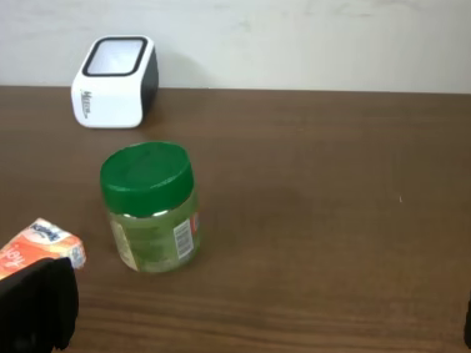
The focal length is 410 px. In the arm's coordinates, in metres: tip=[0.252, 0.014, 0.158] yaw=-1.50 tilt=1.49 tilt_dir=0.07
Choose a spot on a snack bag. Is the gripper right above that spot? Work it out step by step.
Snack bag: at (40, 242)
Where the gripper would land: below the picture
Gap right in the picture ≈ -0.176 m
Gap up in the picture ≈ 0.160 m
Picture right, in the arm's axes = (cos(yaw), sin(yaw)) = (cos(-1.50), sin(-1.50)) = (0.071, -0.997)
Picture up, in the arm's axes = (-sin(yaw), cos(yaw)) = (0.997, 0.071)
Move = gap right × picture right + gap up × picture up = -0.176 × (0.071, -0.997) + 0.160 × (0.997, 0.071) = (0.147, 0.187) m
Target = tip + move = (0.252, 0.014) + (0.147, 0.187) = (0.399, 0.201) m
Distance to move = √(0.147² + 0.187²) = 0.238 m
Lined up (within 0.02 m)? 0.238 ≥ 0.02, so no
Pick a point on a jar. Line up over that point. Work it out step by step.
Jar: at (146, 172)
Where the gripper would land: below the picture
Gap right in the picture ≈ -0.089 m
Gap up in the picture ≈ 0.174 m
Picture right, in the arm's axes = (cos(yaw), sin(yaw)) = (cos(-1.50), sin(-1.50)) = (0.071, -0.997)
Picture up, in the arm's axes = (-sin(yaw), cos(yaw)) = (0.997, 0.071)
Move = gap right × picture right + gap up × picture up = -0.089 × (0.071, -0.997) + 0.174 × (0.997, 0.071) = (0.167, 0.101) m
Target = tip + move = (0.252, 0.014) + (0.167, 0.101) = (0.419, 0.115) m
Distance to move = √(0.167² + 0.101²) = 0.195 m
Lined up before the move (within 0.02 m)? 0.195 ≥ 0.02, so no
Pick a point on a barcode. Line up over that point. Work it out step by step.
Barcode: at (183, 231)
Where the gripper would land: below the picture
Gap right in the picture ≈ -0.068 m
Gap up in the picture ≈ 0.164 m
Picture right, in the arm's axes = (cos(yaw), sin(yaw)) = (cos(-1.50), sin(-1.50)) = (0.071, -0.997)
Picture up, in the arm's axes = (-sin(yaw), cos(yaw)) = (0.997, 0.071)
Move = gap right × picture right + gap up × picture up = -0.068 × (0.071, -0.997) + 0.164 × (0.997, 0.071) = (0.159, 0.079) m
Target = tip + move = (0.252, 0.014) + (0.159, 0.079) = (0.411, 0.093) m
Distance to move = √(0.159² + 0.079²) = 0.178 m
Lined up before the move (within 0.02 m)? 0.178 ≥ 0.02, so no
